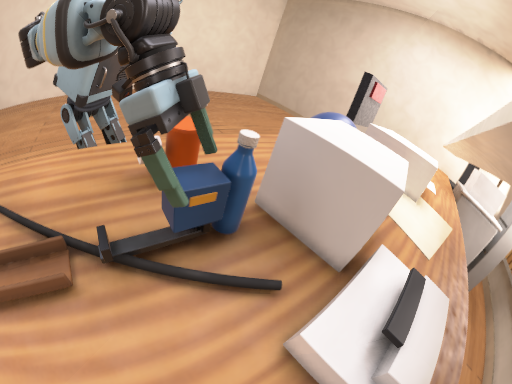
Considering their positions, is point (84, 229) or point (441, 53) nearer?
point (84, 229)

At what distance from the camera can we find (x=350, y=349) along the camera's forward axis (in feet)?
0.682

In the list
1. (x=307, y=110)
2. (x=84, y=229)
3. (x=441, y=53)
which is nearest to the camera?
(x=84, y=229)

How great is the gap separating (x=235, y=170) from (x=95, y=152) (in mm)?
471

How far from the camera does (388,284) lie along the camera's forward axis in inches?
12.62

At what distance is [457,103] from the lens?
2.300 m

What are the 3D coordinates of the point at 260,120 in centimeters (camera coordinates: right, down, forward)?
(8.9, -141.0, 397.4)

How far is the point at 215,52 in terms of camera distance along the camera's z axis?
177.96 inches

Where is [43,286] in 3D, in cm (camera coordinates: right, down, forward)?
(-30.3, 13.5, 16.5)

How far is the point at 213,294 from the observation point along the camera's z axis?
295 mm

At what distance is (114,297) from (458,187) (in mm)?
3004

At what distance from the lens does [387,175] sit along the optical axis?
0.306 m

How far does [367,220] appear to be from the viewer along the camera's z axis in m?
0.332

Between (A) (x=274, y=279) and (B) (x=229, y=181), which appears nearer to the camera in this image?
(B) (x=229, y=181)

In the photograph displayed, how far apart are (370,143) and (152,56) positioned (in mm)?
517

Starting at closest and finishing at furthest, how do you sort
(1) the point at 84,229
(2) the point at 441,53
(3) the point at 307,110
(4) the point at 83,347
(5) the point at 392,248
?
(4) the point at 83,347
(1) the point at 84,229
(5) the point at 392,248
(2) the point at 441,53
(3) the point at 307,110

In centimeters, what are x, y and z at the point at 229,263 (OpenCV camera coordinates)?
(-4.7, 12.6, 35.2)

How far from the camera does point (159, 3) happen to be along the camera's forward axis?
0.130 m

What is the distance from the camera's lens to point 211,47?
436.2 cm

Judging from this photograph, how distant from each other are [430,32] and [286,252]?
4.969m

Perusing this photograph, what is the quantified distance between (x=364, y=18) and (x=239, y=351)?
5.592m

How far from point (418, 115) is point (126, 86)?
4.507 m

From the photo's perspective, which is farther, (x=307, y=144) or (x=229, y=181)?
(x=307, y=144)
